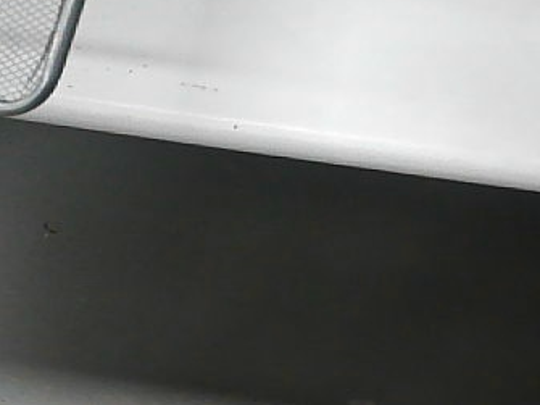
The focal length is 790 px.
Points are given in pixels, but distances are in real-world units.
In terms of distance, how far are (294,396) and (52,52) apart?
0.772 m

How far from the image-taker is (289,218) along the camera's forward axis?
43.01 inches

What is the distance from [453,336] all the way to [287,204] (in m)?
0.291

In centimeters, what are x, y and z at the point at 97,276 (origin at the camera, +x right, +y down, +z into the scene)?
(-23.2, 10.1, 109.2)

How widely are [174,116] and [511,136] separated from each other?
165 millimetres

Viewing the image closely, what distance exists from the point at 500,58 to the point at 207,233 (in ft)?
2.428

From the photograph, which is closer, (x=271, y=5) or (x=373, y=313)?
(x=271, y=5)

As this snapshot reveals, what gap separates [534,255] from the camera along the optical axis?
1.032 meters

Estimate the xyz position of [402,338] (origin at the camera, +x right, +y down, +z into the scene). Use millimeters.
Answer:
(173, 177, 1013)

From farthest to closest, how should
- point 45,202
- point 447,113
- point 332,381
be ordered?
point 45,202, point 332,381, point 447,113

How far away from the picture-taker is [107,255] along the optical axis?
43.38 inches

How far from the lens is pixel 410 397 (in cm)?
98.4

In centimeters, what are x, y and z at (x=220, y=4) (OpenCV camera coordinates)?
(-2.5, -10.2, 42.3)

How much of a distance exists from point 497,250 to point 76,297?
1.870ft

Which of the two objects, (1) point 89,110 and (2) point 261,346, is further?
(2) point 261,346

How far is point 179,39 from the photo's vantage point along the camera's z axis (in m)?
0.417

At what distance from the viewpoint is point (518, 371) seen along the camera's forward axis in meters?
0.978

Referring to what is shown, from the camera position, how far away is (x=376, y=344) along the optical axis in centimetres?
101.4

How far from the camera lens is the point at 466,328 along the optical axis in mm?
1007

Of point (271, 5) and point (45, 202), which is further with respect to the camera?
point (45, 202)

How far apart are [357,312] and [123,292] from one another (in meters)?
0.316

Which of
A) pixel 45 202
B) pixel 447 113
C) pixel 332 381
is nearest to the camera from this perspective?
pixel 447 113

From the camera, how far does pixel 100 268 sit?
109.6 cm
